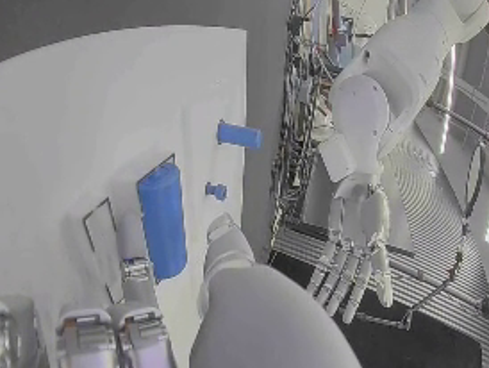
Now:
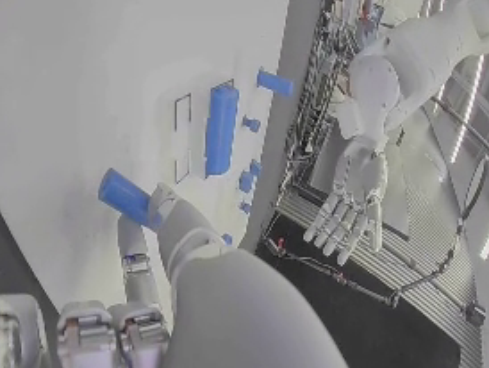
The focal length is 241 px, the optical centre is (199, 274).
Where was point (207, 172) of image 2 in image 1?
[158, 277]
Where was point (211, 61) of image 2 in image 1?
[141, 138]
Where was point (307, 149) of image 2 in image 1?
[295, 182]
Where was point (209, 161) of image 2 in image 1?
[157, 264]
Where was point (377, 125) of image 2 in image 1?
[369, 157]
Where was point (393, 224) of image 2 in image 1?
[397, 244]
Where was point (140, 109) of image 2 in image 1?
[36, 245]
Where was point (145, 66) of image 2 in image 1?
[30, 189]
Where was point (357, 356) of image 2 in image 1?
out of view
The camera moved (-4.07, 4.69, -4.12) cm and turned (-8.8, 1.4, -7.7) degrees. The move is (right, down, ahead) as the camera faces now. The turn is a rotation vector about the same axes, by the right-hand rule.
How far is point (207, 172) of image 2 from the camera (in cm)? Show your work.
Same point in image 1: (158, 277)
Lens distortion: too large to triangulate
Depth by eye ≈ 21.5 cm
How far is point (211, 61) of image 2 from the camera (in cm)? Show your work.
Same point in image 1: (141, 138)
Lens distortion: too large to triangulate
Depth by eye ≈ 17.5 cm
